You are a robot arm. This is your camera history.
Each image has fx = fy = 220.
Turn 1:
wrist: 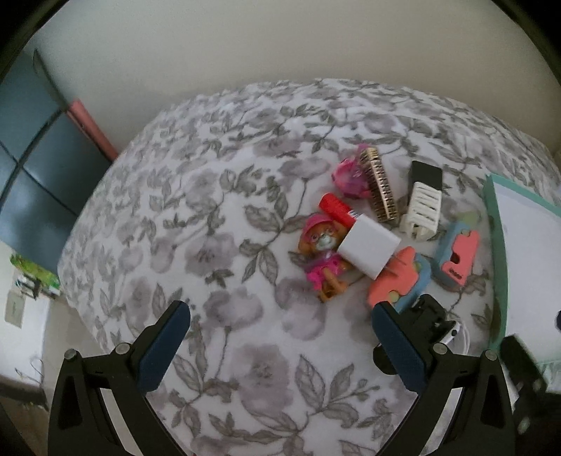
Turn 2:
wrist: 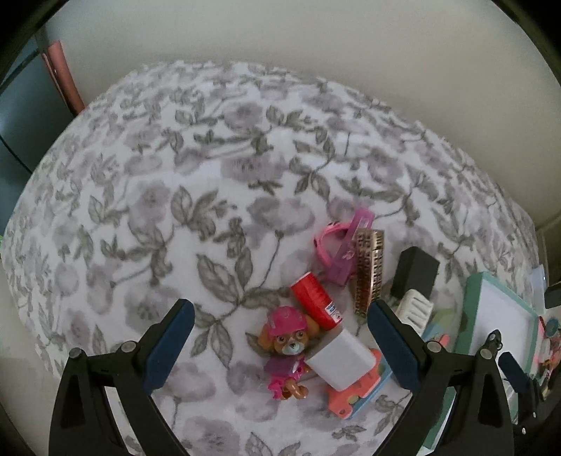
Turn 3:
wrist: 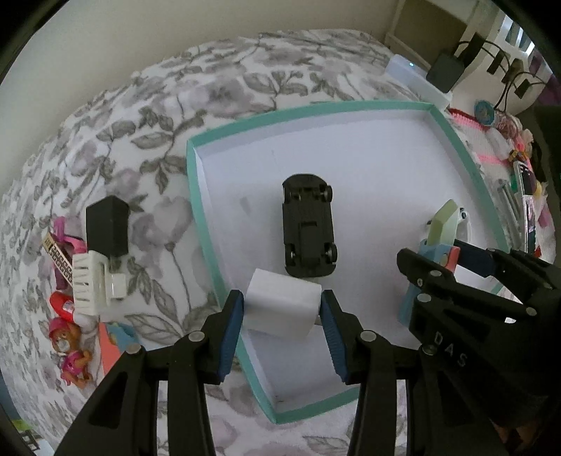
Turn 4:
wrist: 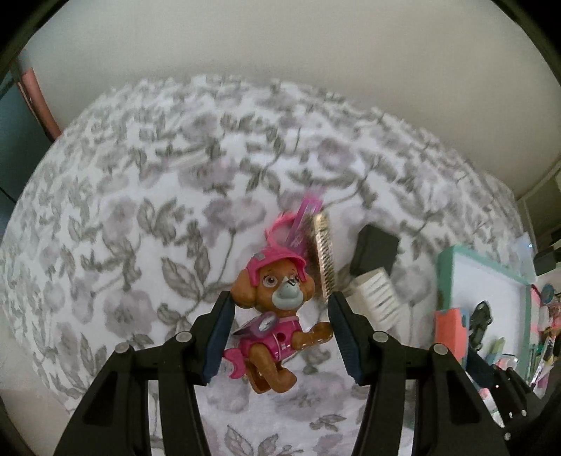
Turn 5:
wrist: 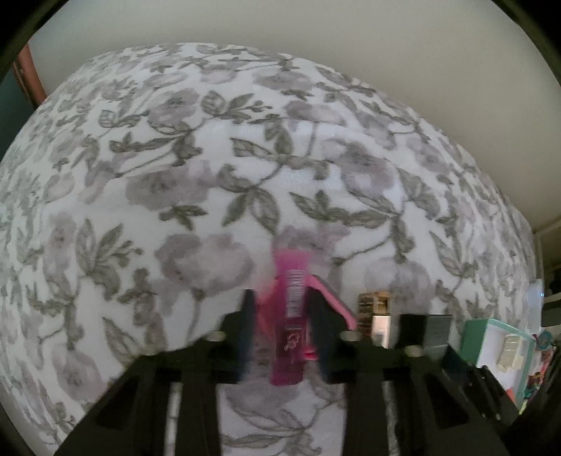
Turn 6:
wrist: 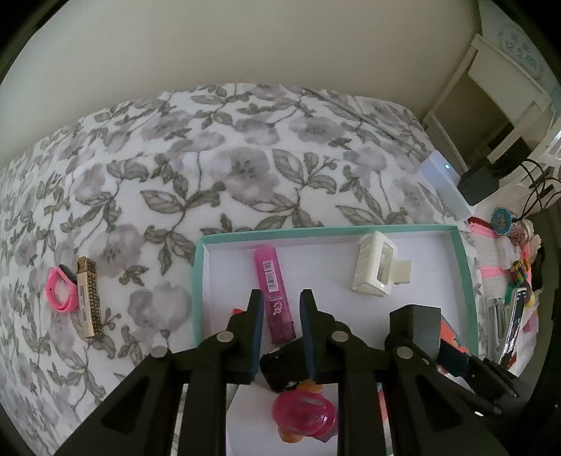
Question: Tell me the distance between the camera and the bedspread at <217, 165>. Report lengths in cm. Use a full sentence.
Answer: From where the picture was taken, the bedspread at <217, 165> is about 21.4 cm away.

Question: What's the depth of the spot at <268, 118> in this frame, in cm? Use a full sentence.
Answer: The spot at <268, 118> sits 26.0 cm from the camera.

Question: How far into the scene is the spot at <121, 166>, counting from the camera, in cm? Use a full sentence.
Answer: The spot at <121, 166> sits 19.4 cm from the camera.

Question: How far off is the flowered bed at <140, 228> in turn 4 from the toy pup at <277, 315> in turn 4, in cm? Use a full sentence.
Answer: The distance separating the toy pup at <277, 315> in turn 4 and the flowered bed at <140, 228> in turn 4 is roughly 20.5 cm.

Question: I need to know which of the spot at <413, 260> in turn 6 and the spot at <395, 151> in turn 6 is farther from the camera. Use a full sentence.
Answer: Of the spot at <413, 260> in turn 6 and the spot at <395, 151> in turn 6, the one sitting further away is the spot at <395, 151> in turn 6.

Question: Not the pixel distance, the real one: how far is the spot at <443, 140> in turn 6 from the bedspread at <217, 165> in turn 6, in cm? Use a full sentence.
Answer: The distance of the spot at <443, 140> in turn 6 from the bedspread at <217, 165> in turn 6 is about 47.9 cm.

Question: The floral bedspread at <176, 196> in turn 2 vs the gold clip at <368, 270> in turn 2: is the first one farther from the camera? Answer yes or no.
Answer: Yes

